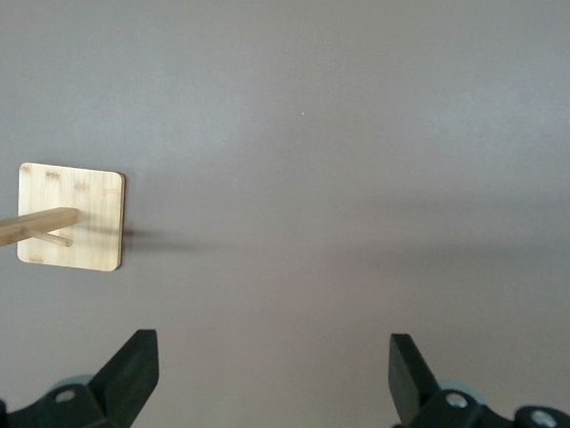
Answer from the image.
Operator: Is the spot at pixel (326, 5) more remote from the camera than the spot at pixel (62, 361)?
a: Yes
b: No
Robot: b
Operator: How far is the spot at pixel (375, 217) from me, looking through this camera?
a: 120 cm
b: 63 cm
Robot: b
Operator: Tell me if the spot at pixel (438, 66) is nearer to the camera than 100 cm.
a: No
b: Yes
Robot: b
Operator: Tell me the distance from the viewpoint to the spot at pixel (269, 185).
a: 12 cm
b: 36 cm
c: 21 cm
d: 63 cm
Robot: d
Operator: Find the distance between the spot at pixel (380, 54) and the camera.
a: 101 cm
b: 35 cm
c: 59 cm
Robot: c
Operator: is the spot at pixel (479, 125) closer than 100 cm to the camera
a: No
b: Yes
Robot: b
Operator: How far is the spot at pixel (479, 125) from the spot at pixel (375, 217)?
a: 12 cm
b: 22 cm
Robot: b
